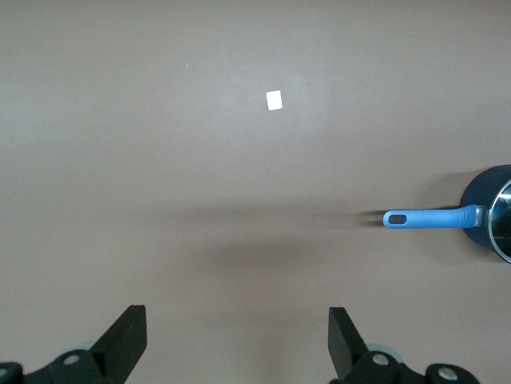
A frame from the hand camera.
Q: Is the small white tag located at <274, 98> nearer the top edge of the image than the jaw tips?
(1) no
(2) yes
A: (2) yes
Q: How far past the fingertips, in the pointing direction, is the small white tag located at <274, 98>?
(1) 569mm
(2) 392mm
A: (2) 392mm
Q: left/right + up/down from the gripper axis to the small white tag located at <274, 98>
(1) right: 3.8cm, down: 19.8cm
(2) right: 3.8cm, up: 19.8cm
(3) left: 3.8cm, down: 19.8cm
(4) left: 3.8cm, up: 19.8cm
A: (2) right: 3.8cm, up: 19.8cm
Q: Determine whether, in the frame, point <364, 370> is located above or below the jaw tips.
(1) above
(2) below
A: (2) below
